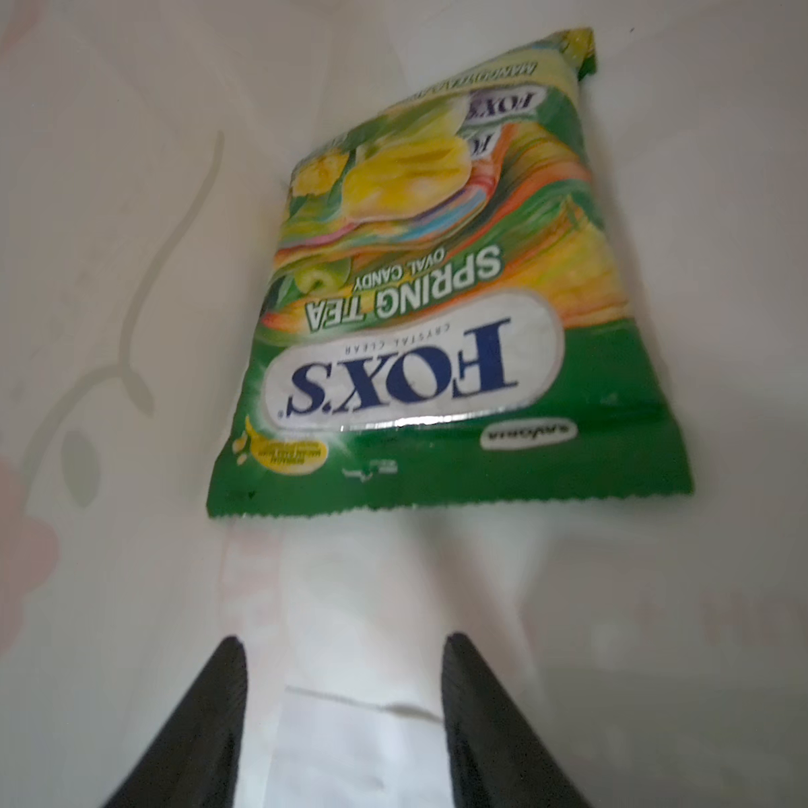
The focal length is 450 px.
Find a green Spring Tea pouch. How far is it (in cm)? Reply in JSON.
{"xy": [442, 315], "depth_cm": 14.0}
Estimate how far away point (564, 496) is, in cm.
11.2
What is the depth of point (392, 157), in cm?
16.8
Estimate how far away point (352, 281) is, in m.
0.163
